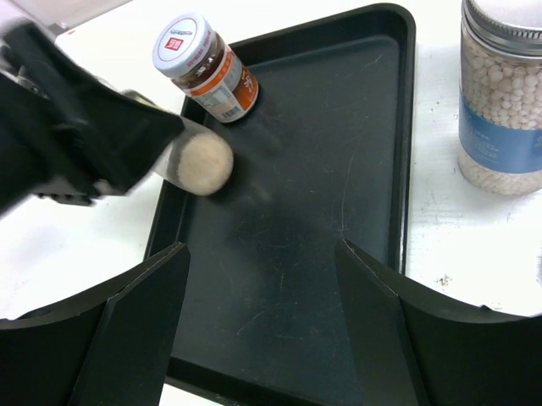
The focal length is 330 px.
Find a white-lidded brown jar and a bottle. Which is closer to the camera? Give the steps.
White-lidded brown jar: at (190, 54), depth ≈ 27.5 cm
Bottle: at (501, 31), depth ≈ 11.1 cm
Comparison: 11.1 < 27.5
Closer: bottle
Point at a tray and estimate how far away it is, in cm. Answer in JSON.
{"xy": [320, 147], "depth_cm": 30.0}
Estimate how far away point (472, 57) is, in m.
0.133
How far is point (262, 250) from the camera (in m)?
0.295
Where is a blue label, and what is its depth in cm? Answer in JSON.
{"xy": [505, 150], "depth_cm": 16.7}
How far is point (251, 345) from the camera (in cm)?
27.1
